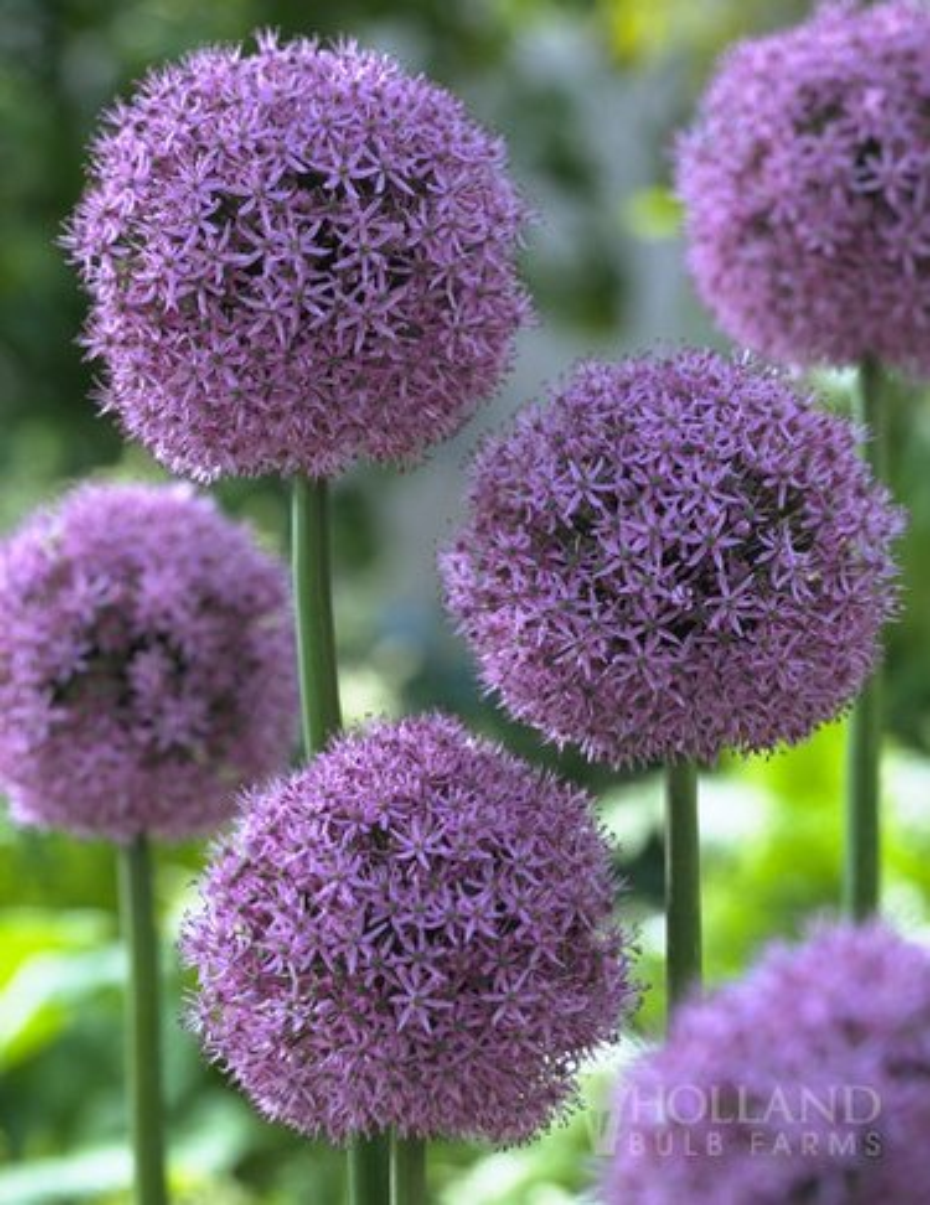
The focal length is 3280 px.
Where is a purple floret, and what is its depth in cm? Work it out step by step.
Position in the image: (296, 264)
Opposite edges: (68, 239), (524, 293)
Apparent span = √((524 − 68)² + (293 − 239)²) = 459 px
Real span ≈ 10.7 cm
Depth = focal length × real span / apparent span = 3280 × 10.7 / 459 = 76.5 cm
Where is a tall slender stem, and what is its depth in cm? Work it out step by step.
Position in the image: (864, 705)
Opposite edges: (864, 918), (874, 363)
Apparent span = √((874 − 864)² + (918 − 363)²) = 555 px
Real span ≈ 15.8 cm
Depth = focal length × real span / apparent span = 3280 × 15.8 / 555 = 93.4 cm
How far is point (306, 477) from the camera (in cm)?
79.7
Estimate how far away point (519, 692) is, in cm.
77.1
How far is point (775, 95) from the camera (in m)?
0.902
